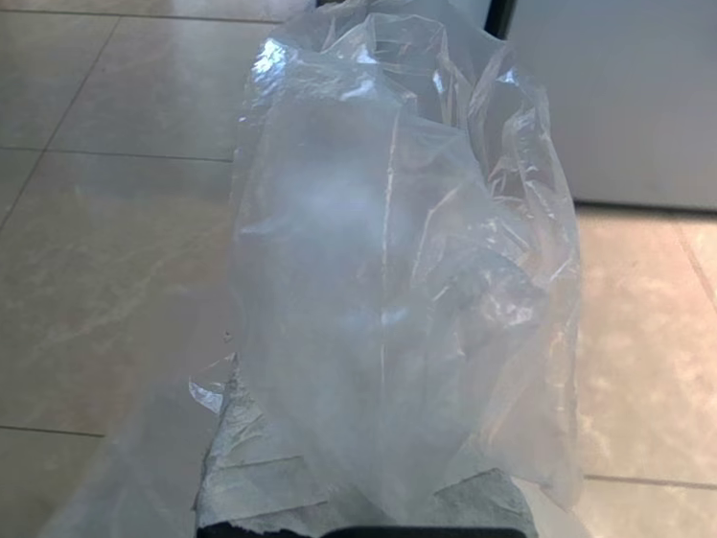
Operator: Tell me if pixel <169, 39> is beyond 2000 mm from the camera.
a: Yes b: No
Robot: b
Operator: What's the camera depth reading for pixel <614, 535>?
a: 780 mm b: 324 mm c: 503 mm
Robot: a
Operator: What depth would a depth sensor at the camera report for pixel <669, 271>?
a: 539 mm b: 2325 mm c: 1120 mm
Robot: c
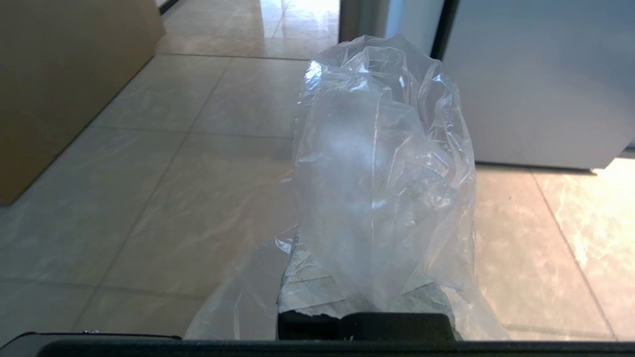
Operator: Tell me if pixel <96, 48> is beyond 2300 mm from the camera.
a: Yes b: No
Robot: b
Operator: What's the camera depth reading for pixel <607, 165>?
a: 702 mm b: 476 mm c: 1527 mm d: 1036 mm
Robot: d
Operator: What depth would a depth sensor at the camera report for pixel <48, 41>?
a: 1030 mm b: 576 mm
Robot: a
